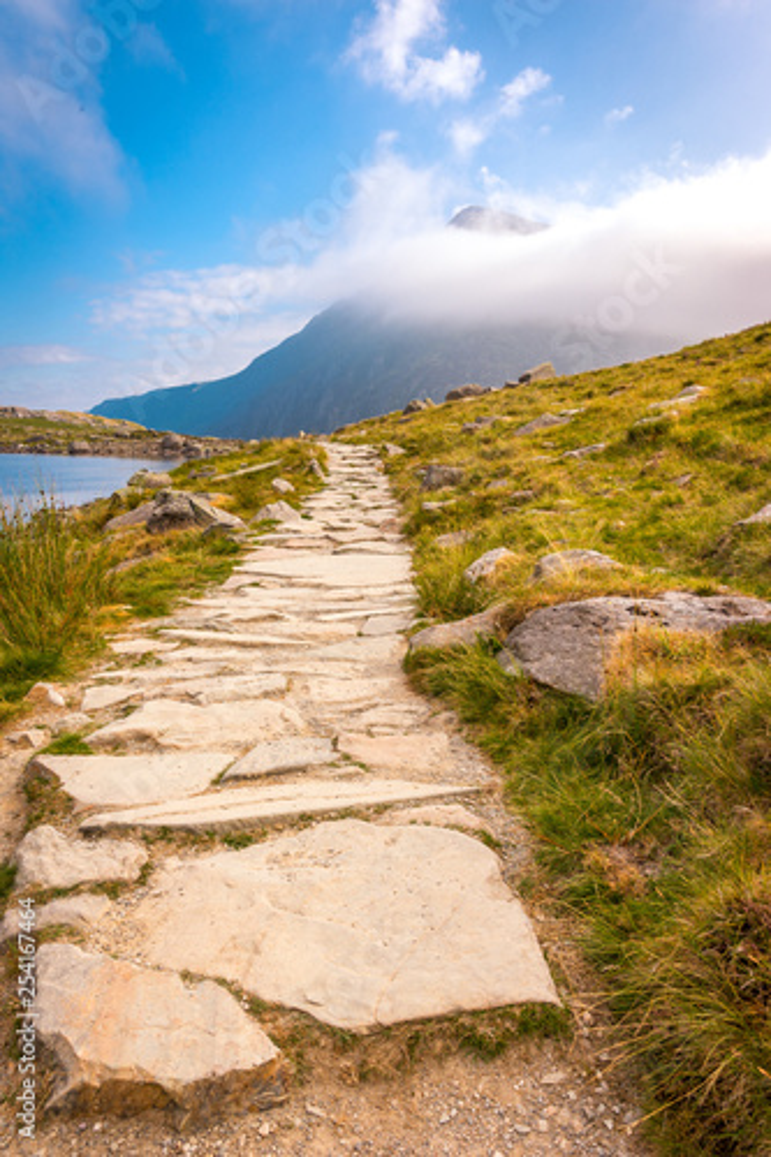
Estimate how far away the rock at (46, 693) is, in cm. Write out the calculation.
Endpoints: (26, 696), (66, 702)
Physical size ≈ 29.1 cm
Size in the image = √((66 − 26)² + (702 − 696)²) = 40 px
Focal length ≈ 570 px
Depth = focal length × physical size ÷ size in the image = 570 × 29.1 ÷ 40 = 414.7 cm
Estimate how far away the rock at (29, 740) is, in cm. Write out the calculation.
Endpoints: (6, 735), (47, 741)
Physical size ≈ 25.3 cm
Size in the image = √((47 − 6)² + (741 − 735)²) = 41 px
Depth = focal length × physical size ÷ size in the image = 570 × 25.3 ÷ 41 = 351.7 cm
